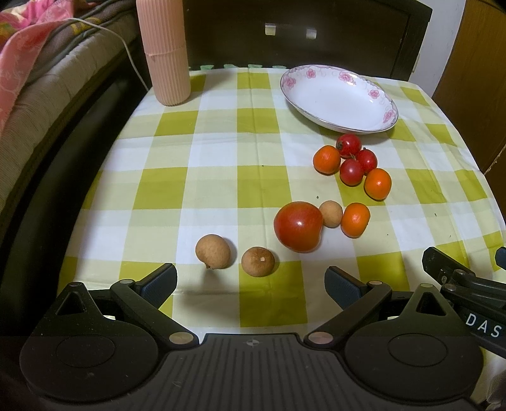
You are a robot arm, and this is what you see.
the big red tomato at (299, 221) - width (millimetres)	40
range to the big red tomato at (299, 221) (millimetres)	183
closer: the tall ribbed pink container or the orange mini citrus at (354, 223)	orange mini citrus
